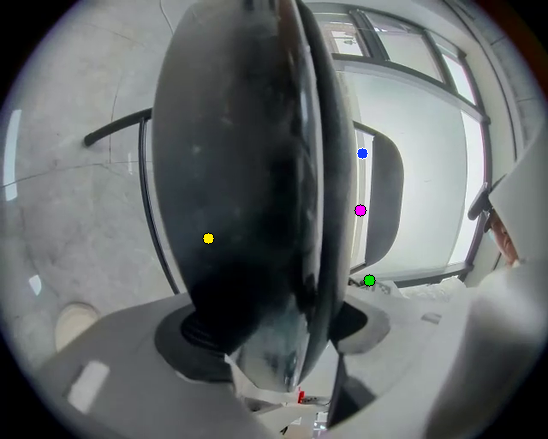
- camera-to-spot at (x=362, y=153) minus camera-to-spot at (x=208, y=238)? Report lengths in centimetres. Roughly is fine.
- approximately 65 cm
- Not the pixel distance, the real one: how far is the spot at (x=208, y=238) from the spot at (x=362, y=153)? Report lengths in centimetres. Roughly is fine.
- approximately 100 cm
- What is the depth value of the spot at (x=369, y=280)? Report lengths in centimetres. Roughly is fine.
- approximately 88 cm
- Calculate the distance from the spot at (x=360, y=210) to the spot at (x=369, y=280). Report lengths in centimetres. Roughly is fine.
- approximately 61 cm
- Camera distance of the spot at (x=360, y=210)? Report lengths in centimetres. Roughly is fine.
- approximately 80 cm
